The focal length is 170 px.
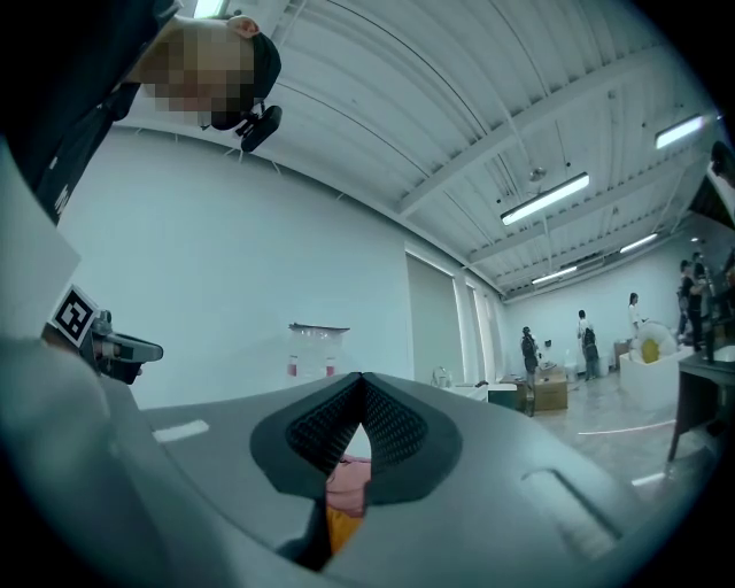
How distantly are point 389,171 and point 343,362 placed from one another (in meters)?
1.830

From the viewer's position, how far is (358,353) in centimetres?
128.1

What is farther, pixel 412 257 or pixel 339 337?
pixel 412 257

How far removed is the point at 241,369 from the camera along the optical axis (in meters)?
0.813

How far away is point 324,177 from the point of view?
56.21 inches

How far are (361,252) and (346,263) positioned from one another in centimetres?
23.4

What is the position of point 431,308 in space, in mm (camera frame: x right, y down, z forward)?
(845, 205, 2235)

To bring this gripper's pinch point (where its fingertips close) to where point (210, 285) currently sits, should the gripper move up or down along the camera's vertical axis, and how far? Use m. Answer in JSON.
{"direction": "up", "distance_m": 0.099}

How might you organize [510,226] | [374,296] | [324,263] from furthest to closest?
1. [510,226]
2. [374,296]
3. [324,263]

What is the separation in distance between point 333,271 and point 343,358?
2.233 feet

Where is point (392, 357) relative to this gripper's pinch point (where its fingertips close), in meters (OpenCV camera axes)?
(0.218, 0.511, 1.343)

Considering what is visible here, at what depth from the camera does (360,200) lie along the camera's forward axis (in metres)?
1.697

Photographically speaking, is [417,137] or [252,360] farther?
[417,137]

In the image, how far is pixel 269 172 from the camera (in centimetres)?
128.7

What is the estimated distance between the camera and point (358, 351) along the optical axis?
50.59 inches

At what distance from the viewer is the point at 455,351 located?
7.564 feet

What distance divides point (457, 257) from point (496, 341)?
2.160 meters

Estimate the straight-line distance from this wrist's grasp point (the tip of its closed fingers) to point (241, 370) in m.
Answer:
1.070

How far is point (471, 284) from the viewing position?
330.7 centimetres

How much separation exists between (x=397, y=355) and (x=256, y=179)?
1995 millimetres

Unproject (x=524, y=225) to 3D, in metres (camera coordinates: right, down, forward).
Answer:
(2.445, -1.055, 2.071)

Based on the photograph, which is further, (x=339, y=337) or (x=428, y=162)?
(x=428, y=162)

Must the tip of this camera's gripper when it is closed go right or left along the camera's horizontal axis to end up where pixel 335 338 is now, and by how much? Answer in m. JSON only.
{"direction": "left", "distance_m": 0.162}

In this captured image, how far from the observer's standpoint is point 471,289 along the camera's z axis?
335.9cm

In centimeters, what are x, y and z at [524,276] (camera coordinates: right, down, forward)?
(357.2, -38.5, 317.3)

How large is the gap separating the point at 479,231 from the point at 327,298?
98.80 inches

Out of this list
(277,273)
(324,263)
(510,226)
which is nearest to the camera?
(277,273)
